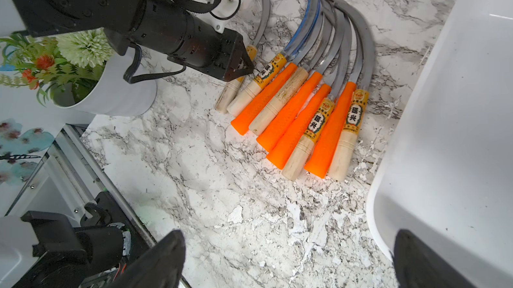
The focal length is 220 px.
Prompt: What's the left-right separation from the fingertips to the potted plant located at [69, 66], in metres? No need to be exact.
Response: Just about 0.32 metres to the left.

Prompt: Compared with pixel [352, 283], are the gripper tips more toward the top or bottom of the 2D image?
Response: The gripper tips are closer to the top edge than pixel [352, 283].

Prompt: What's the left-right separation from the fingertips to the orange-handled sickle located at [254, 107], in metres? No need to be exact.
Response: Just about 0.05 metres to the left.

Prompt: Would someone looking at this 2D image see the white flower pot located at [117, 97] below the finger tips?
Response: No.

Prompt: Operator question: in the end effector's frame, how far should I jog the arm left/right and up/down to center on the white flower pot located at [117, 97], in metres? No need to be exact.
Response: Go 0.29 metres to the left and 0.05 metres down.

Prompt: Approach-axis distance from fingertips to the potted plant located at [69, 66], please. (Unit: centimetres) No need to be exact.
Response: 25 centimetres in the pointing direction.

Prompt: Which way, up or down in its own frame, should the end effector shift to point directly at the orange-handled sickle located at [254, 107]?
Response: Shift down.

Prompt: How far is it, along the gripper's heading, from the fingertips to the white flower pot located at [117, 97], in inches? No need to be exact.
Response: Roughly 11 inches ahead of the tips.

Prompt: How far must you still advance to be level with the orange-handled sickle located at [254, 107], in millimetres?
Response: I'd say 267 millimetres.

